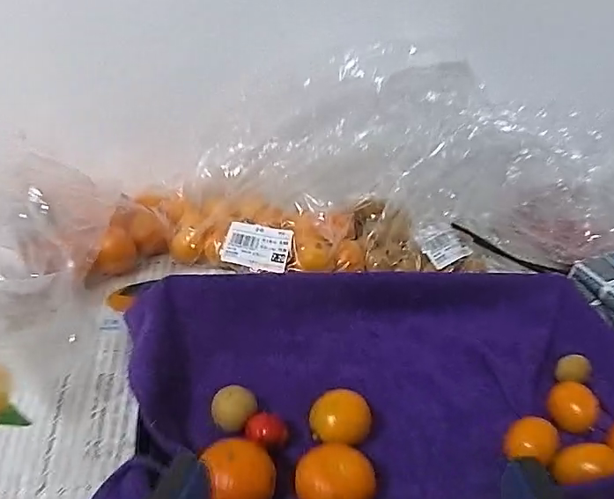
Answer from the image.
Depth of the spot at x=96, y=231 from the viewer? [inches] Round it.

16

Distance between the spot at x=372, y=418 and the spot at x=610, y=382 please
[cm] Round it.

18

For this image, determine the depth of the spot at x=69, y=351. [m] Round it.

0.36

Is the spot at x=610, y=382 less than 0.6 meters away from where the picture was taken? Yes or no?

yes

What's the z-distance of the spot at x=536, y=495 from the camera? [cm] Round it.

9

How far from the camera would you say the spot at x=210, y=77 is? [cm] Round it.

48

